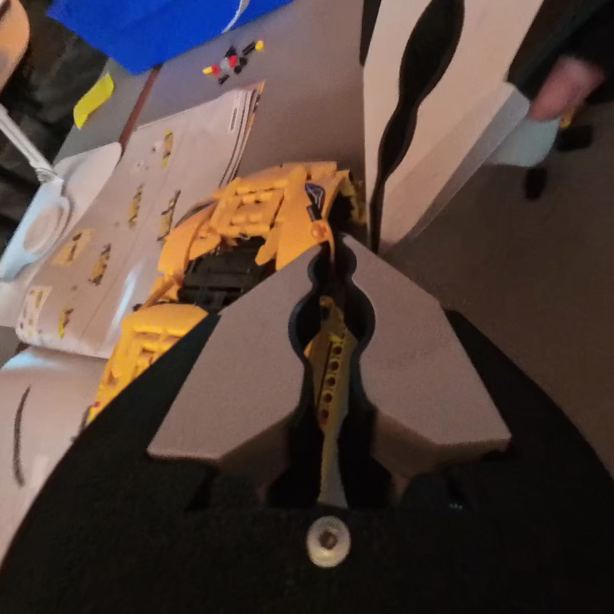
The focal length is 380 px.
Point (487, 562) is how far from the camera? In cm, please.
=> ~4.9cm
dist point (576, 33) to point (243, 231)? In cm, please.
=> ~16.8cm
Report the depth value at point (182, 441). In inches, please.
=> ~2.8in
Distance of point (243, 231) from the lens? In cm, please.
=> ~21.5cm
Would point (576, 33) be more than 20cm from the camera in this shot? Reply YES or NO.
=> NO
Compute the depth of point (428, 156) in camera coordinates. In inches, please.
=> ~4.1in
